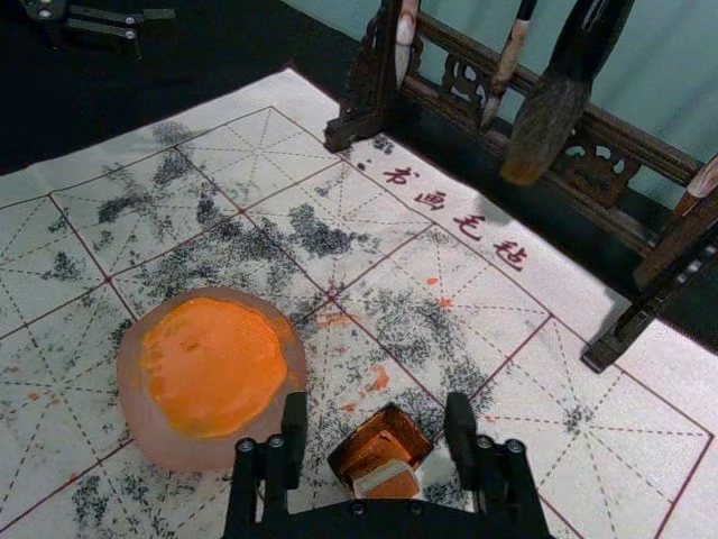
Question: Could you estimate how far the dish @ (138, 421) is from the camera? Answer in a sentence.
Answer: The dish @ (138, 421) lies at roughly 212 mm from the camera.

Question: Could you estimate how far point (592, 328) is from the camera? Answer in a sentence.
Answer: Point (592, 328) lies at roughly 274 mm from the camera.

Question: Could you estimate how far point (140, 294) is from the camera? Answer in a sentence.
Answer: Point (140, 294) lies at roughly 270 mm from the camera.

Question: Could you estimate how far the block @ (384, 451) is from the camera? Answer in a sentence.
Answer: The block @ (384, 451) lies at roughly 186 mm from the camera.

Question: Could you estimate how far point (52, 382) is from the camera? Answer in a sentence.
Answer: Point (52, 382) lies at roughly 233 mm from the camera.

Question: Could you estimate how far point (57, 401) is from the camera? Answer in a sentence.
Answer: Point (57, 401) lies at roughly 227 mm from the camera.

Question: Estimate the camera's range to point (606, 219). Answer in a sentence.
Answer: The distance from the camera to point (606, 219) comes out to 257 mm.

